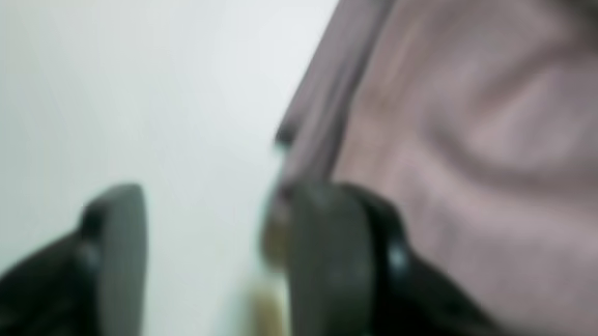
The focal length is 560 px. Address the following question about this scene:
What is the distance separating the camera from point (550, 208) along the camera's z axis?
18.0 centimetres

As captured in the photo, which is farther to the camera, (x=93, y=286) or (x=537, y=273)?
(x=537, y=273)

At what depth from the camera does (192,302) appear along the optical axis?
164 mm

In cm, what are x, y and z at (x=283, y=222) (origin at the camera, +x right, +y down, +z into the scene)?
(-0.5, 1.7, 17.1)

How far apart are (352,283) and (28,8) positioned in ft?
0.497

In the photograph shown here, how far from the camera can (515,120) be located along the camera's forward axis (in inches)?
7.44

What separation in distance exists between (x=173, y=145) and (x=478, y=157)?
0.094 m

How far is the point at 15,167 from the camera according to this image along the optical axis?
169mm

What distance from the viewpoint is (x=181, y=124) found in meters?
0.177

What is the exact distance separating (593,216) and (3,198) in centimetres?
18.1

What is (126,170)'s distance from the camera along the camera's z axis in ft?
0.562

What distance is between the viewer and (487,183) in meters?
0.181

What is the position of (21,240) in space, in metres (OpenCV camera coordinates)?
(-0.086, 0.022, 0.164)

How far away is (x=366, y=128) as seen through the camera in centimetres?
18.0

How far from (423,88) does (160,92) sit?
0.082 metres

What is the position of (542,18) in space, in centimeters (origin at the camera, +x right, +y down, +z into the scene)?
(7.5, -4.5, 19.6)

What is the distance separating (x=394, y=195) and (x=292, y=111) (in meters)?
0.040

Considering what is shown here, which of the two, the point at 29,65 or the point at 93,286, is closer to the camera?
the point at 93,286

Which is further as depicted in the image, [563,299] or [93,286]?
[563,299]

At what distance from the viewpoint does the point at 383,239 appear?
0.094m

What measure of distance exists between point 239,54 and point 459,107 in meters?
0.070
